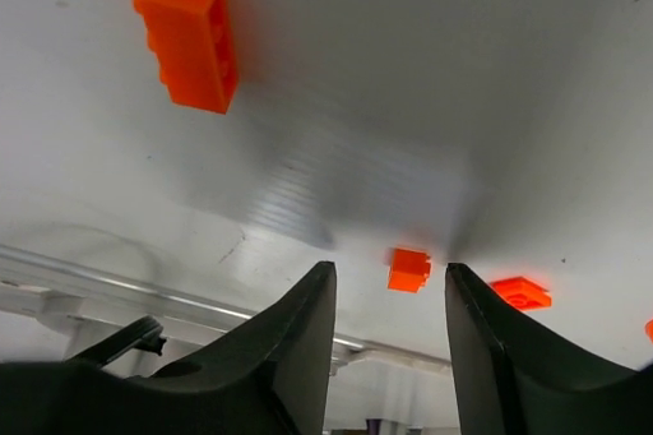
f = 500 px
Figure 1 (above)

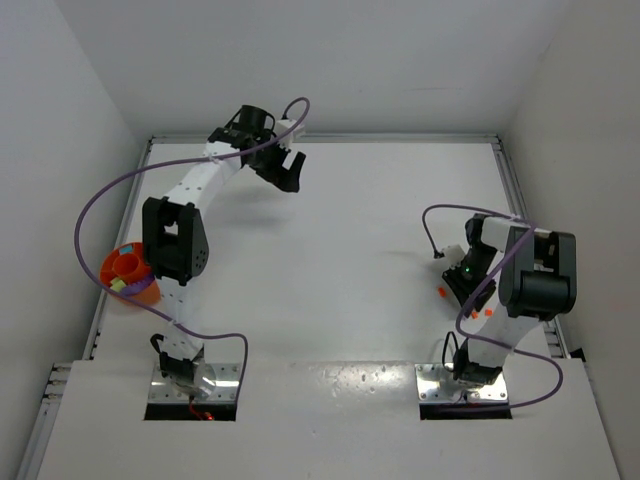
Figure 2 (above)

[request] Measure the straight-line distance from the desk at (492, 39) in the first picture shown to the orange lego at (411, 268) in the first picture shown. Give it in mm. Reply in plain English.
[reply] The actual distance between the desk at (492, 39) in the first picture shown and the orange lego at (411, 268) in the first picture shown is close to 87 mm.
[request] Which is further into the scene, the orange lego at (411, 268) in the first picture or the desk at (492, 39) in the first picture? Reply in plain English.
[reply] For the orange lego at (411, 268) in the first picture versus the desk at (492, 39) in the first picture, the deeper object is the orange lego.
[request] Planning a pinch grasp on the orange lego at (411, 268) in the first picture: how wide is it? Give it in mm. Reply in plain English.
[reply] The orange lego at (411, 268) in the first picture has a width of 12 mm.
